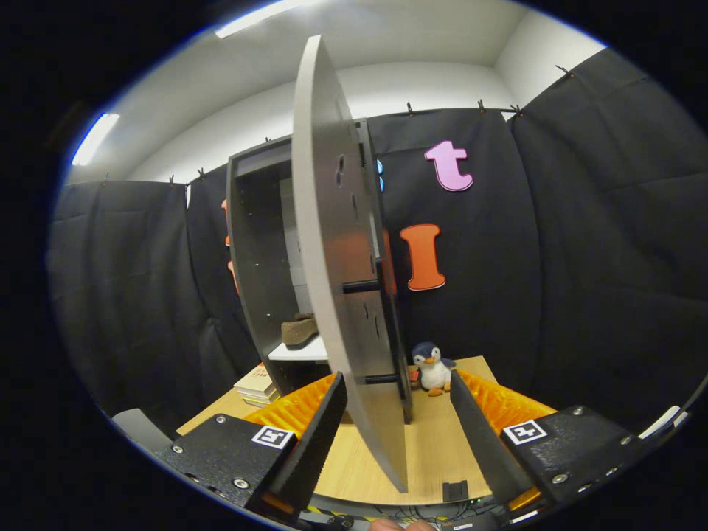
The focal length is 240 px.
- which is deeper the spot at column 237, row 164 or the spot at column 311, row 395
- the spot at column 237, row 164
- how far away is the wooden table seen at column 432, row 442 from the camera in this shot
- 43.9 cm
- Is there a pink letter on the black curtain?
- Yes, a pink t.
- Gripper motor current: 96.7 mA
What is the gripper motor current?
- The gripper motor current is 96.7 mA.
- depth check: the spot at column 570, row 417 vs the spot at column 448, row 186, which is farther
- the spot at column 448, row 186
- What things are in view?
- Cabinet, plush penguin, books, wall letters, table, gripper
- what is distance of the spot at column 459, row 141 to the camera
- 85.7 cm
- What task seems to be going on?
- The gripper seems to be opening or closing a cabinet door.
